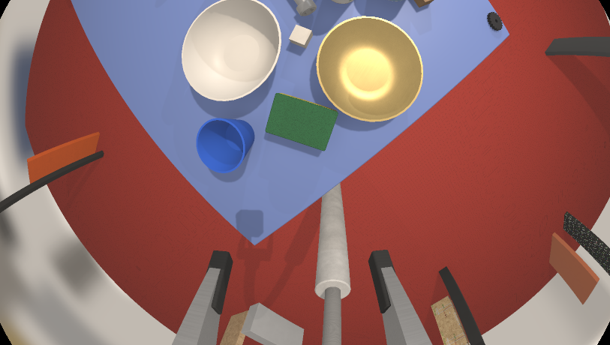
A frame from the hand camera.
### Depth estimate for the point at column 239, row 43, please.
30.8 centimetres

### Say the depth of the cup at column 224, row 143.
36.7 centimetres

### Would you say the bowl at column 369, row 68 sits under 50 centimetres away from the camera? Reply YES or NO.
YES

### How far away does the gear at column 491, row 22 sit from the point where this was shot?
22.1 centimetres

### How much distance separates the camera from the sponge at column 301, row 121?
31.8 centimetres

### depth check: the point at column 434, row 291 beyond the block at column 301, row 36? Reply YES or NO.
YES

